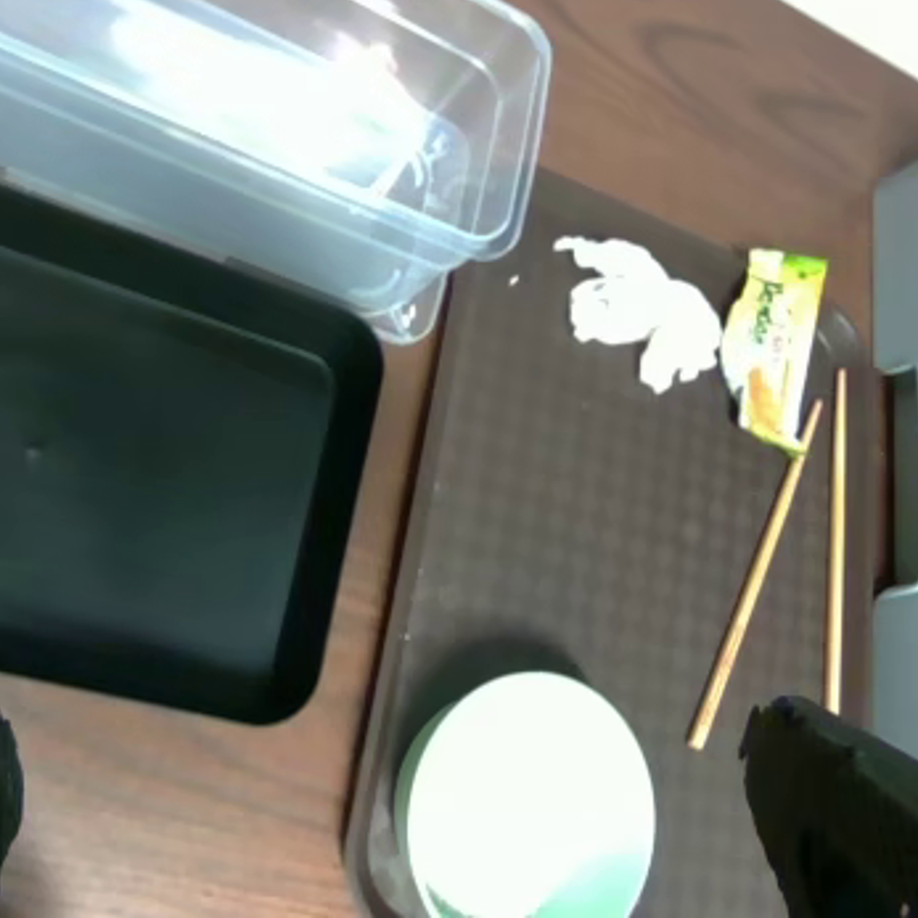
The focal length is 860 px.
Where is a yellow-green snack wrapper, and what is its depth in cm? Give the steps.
Location: (773, 313)
Edge pixels: (755, 435), (781, 252)
Apparent span = sqrt((781 - 755)^2 + (435 - 252)^2) = 185 px
Real span: about 11.6 cm
Depth = focal length * real span / apparent span = 860 * 11.6 / 185 = 53.9 cm
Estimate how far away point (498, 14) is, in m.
0.39
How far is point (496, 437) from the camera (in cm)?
45.0
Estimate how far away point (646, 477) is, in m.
0.48
